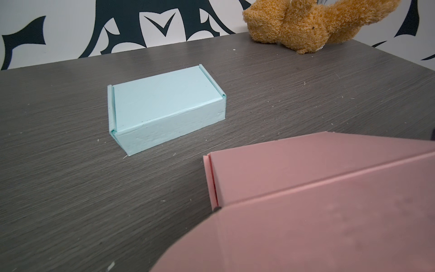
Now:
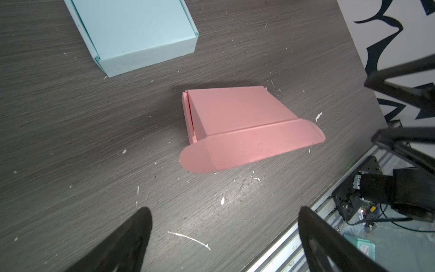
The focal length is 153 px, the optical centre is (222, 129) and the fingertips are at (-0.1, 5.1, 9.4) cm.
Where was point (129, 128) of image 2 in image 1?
[130, 222]
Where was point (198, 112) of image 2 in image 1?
[218, 175]
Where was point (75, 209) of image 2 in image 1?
out of view
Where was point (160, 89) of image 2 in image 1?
[182, 162]
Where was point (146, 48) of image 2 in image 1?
[167, 116]
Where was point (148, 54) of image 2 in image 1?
[170, 122]
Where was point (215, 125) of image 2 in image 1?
[245, 188]
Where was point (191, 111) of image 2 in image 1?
[214, 179]
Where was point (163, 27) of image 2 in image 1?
[187, 96]
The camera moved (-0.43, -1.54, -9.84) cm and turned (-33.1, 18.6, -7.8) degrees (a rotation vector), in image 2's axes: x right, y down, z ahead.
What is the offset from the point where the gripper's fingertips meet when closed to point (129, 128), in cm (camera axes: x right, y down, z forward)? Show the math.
Same point in image 1: (130, 222)
Lens distortion: small
Without the rotation = (130, 222) rotated by (33.1, -18.6, 7.8) degrees = (58, 117)
Disparity in x = 58 - 129 = -71 px
Pixels from centre = 58 - 222 = -164 px
Depth = (focal length × move right - pixels from centre × move ahead) / disparity = (153 × (-0.43) - (-164) × (-9.84)) / (-71) = (-65.79 - 1613.76) / (-71) = -1679.55 / (-71) = 23.7 cm
Right of the camera ≈ -14.6 cm
Down from the camera ≈ -0.2 cm
Offset = (right, down, depth) - fingertips = (-14.6, -0.2, 23.7) - (-0.1, 5.1, 9.4) = (-14.5, -5.3, 14.3) cm
Between the fingers? no
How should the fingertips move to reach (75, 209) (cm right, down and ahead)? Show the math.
Same point in image 1: out of view, so can't triangulate
Depth ≈ 20.1 cm
Right of the camera ≈ -19.6 cm
Down from the camera ≈ 9.8 cm
Offset = (right, down, depth) - fingertips = (-19.6, 9.8, 20.1) - (-0.1, 5.1, 9.4) = (-19.5, 4.7, 10.7) cm
Between the fingers? no
